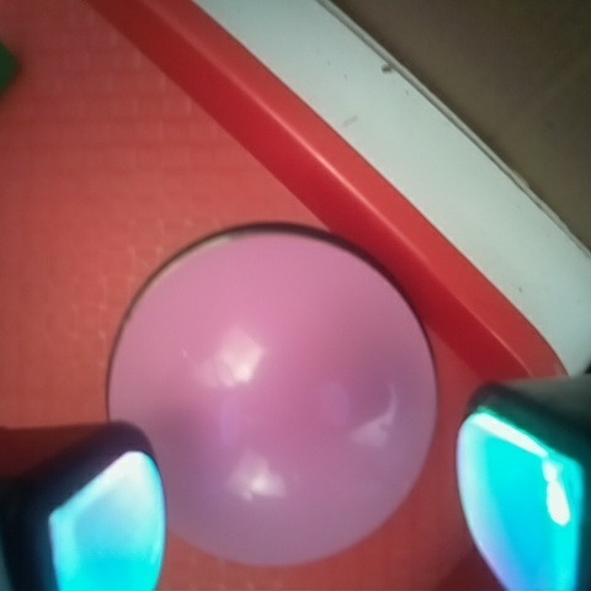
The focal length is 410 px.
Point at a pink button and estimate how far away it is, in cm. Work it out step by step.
Location: (271, 395)
Edge pixels: (196, 245), (357, 541)
Size in the image = sqrt((357 - 196)**2 + (541 - 245)**2) = 337 px
Actual size ~ 7.1 cm
Depth = focal length * actual size / size in the image = 410 * 7.1 / 337 = 8.6 cm
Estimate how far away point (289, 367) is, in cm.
8.3
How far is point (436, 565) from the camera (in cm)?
11.8
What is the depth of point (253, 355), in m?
0.083
